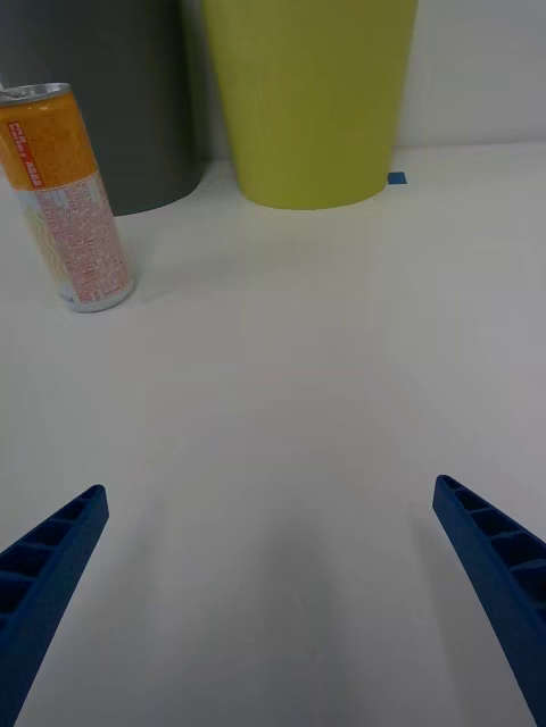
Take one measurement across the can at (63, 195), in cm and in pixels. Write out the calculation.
True size ≈ 4.9 cm
Endpoints: (23, 208), (102, 183)
Apparent size = √((102 - 23)² + (208 - 183)²) = 83 px
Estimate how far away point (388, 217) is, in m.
0.402
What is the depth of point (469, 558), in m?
0.116
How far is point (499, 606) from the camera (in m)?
0.099
